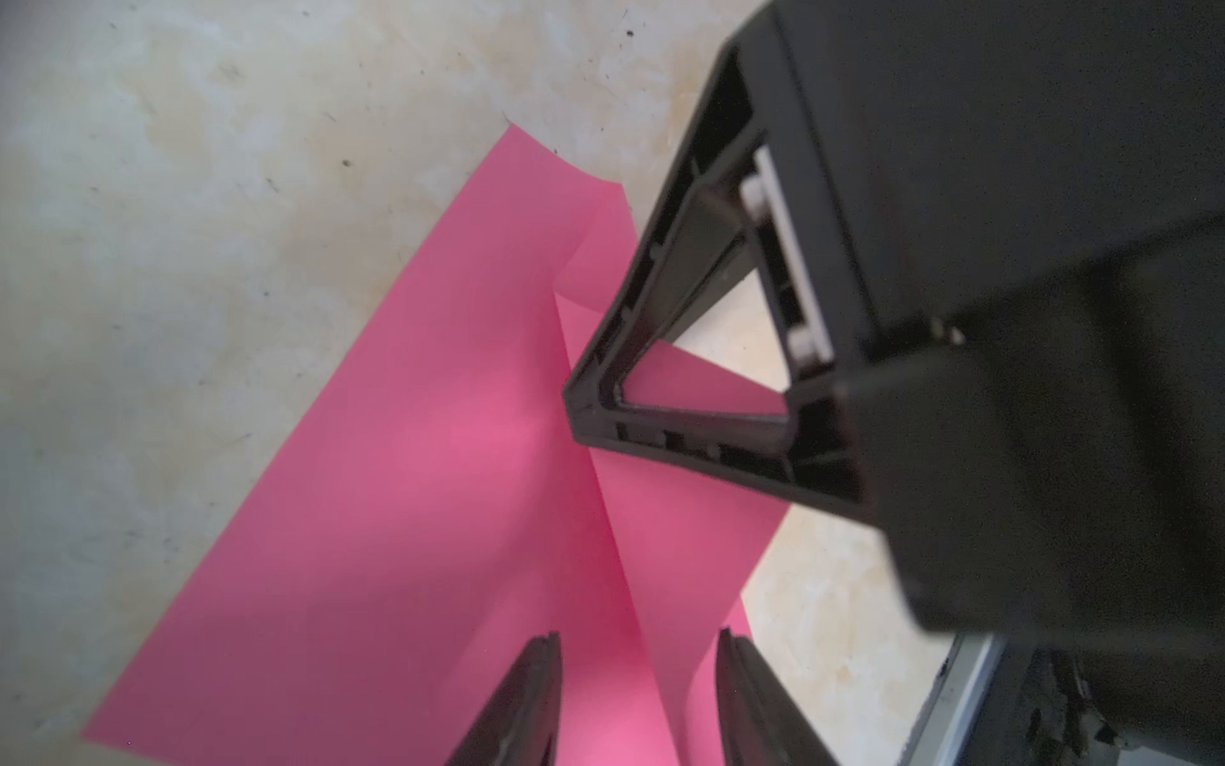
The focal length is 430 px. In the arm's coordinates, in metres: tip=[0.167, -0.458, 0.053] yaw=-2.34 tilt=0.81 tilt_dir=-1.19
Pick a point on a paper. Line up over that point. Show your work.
Paper: pixel (431, 533)
Where the gripper would land: (574, 610)
Error right in the picture ≈ -0.041 m
Error up in the picture ≈ 0.021 m
Picture right, in the arm's axes = (cos(yaw), sin(yaw)) = (cos(-2.34), sin(-2.34)) = (-0.696, -0.718)
Picture up, in the arm's axes = (-sin(yaw), cos(yaw)) = (0.718, -0.696)
Move = error right × picture right + error up × picture up = -0.041 × (-0.696, -0.718) + 0.021 × (0.718, -0.696) = (0.044, 0.015) m
New position = tip + move = (0.167, -0.458) + (0.044, 0.015) = (0.211, -0.443) m
Length of the move = √(0.044² + 0.015²) = 0.046 m
Lined up before moving (within 0.02 m)? 0.046 ≥ 0.02, so no
